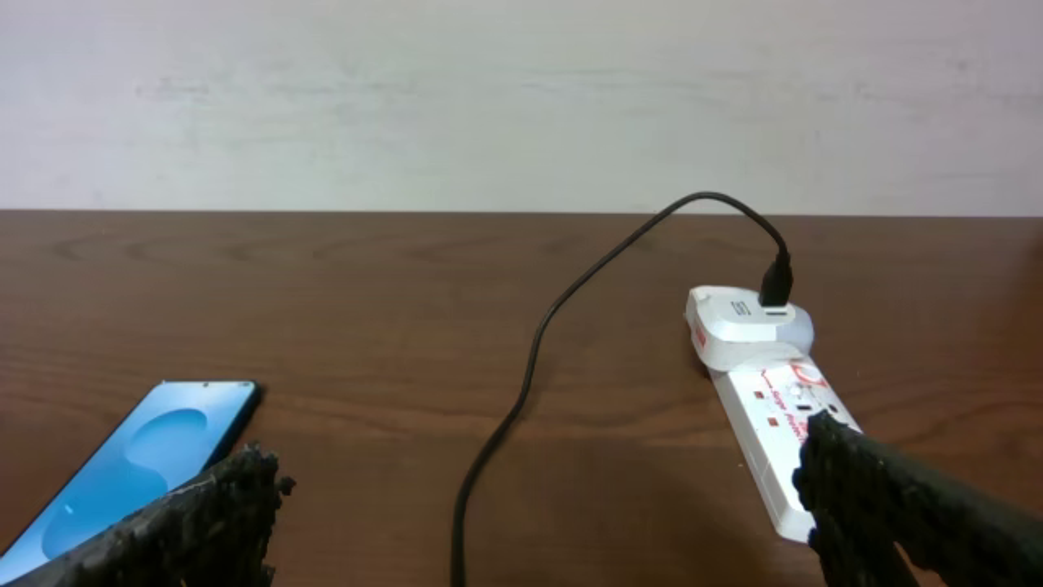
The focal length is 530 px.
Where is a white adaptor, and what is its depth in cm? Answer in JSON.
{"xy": [752, 339], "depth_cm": 32.6}
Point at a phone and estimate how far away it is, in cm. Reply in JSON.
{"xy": [175, 434], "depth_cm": 32.0}
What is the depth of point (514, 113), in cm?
56.6
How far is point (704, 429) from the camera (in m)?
0.329
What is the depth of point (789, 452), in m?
0.280
